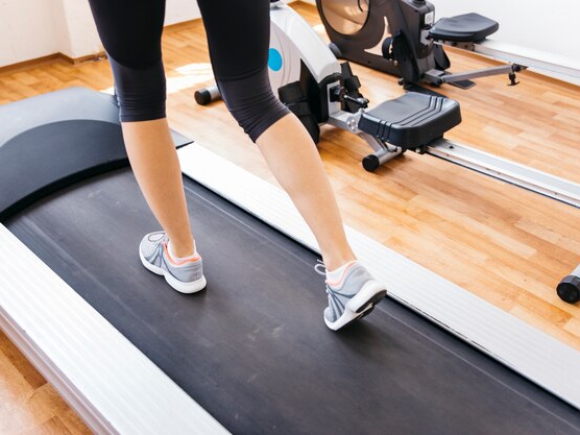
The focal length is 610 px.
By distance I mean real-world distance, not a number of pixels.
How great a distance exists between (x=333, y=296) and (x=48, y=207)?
3.01ft

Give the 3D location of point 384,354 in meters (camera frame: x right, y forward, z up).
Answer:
(0.19, 1.25, -0.28)

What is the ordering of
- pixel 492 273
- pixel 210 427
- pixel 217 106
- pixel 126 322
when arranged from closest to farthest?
pixel 210 427, pixel 126 322, pixel 492 273, pixel 217 106

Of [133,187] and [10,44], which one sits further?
[10,44]

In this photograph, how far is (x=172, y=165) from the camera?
1.21 m

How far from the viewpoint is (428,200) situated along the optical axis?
2.01 metres

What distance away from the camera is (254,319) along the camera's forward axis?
1.34 metres

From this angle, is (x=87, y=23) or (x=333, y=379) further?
(x=87, y=23)

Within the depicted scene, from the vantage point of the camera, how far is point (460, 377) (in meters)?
1.21

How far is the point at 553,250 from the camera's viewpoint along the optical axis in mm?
1780

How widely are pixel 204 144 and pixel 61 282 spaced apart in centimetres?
103

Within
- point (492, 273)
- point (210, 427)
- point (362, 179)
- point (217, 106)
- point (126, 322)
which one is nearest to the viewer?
point (210, 427)

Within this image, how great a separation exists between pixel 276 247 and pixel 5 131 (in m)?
0.98

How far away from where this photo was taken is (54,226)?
1.63m

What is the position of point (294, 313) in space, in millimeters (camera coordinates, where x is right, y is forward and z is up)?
(10, 1353, -212)

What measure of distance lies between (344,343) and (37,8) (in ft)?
8.22

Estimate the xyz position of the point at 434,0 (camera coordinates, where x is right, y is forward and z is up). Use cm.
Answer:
(78, 331, 117)

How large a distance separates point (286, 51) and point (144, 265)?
112cm

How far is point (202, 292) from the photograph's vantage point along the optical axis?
1.41 m

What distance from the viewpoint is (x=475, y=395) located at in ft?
3.83

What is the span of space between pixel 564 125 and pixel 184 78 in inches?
67.4

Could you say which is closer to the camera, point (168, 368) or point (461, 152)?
point (168, 368)

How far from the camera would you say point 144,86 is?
1.12m
